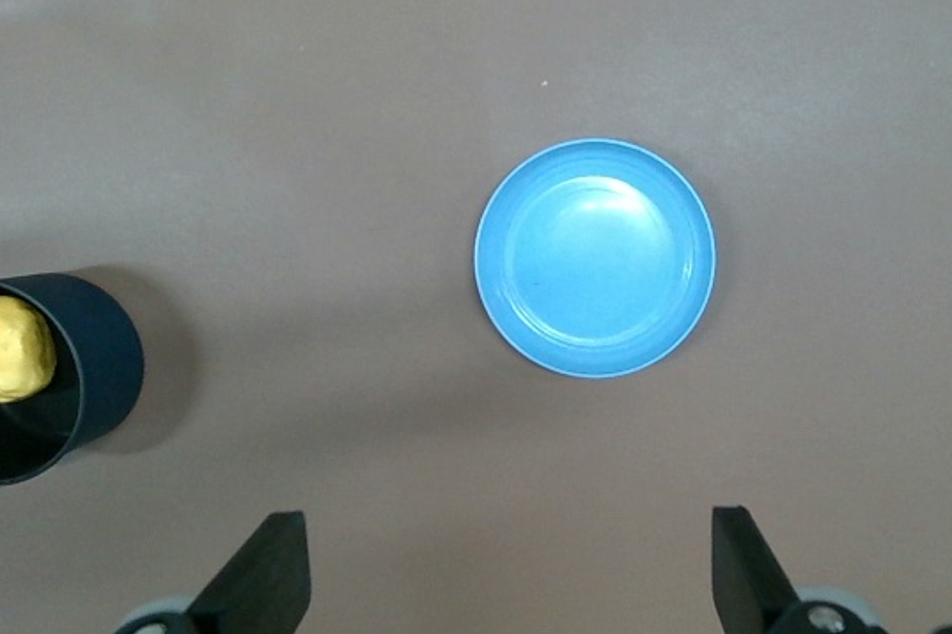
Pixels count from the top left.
Along the approach direction, how far is the light-blue plate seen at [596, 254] past the fingertips? 41.5 cm
Relative to the TCP, is the light-blue plate off to the right? Reply YES or NO. YES
